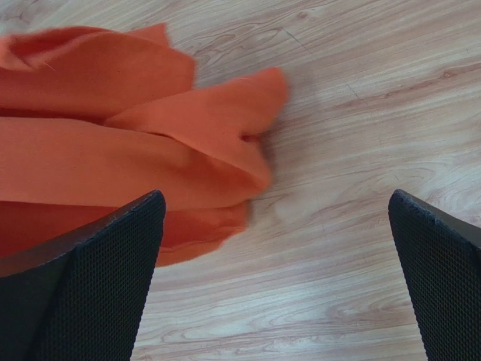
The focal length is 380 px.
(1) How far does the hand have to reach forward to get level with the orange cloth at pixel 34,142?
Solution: About 5.8 cm.
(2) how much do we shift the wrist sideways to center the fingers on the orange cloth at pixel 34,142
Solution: 14.2 cm to the left.
